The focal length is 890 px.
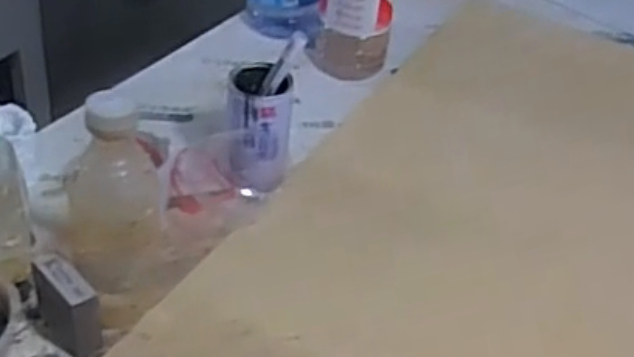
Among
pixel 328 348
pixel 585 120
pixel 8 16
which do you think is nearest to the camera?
pixel 328 348

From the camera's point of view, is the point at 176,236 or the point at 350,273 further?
the point at 176,236

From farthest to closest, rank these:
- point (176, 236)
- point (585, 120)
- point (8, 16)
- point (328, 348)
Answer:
point (8, 16) → point (585, 120) → point (176, 236) → point (328, 348)

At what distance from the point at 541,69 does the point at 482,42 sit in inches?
3.91

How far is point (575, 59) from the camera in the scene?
1.133 m

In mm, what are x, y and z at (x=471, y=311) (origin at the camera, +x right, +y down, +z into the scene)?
(134, 115, 778)

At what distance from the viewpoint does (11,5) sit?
2.046 m

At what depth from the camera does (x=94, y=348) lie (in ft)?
2.409

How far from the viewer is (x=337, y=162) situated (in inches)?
32.88

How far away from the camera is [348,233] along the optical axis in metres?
0.803

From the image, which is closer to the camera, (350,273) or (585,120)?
(350,273)

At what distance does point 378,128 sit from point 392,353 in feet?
0.724

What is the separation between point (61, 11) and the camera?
84.08 inches

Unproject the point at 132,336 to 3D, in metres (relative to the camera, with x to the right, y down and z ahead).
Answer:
(-0.156, 0.133, 0.750)

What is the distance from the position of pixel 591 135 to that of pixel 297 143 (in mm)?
357

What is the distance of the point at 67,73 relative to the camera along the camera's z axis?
2.225m

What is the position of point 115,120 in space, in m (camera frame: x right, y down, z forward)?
(-0.152, -0.044, 0.672)

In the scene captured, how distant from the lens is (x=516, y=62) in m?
1.145

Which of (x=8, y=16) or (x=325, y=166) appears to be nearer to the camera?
(x=325, y=166)

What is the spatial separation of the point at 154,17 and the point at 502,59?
1212 mm

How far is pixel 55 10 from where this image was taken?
2.129 metres

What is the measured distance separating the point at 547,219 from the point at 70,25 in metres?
1.464

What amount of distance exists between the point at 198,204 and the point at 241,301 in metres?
0.156
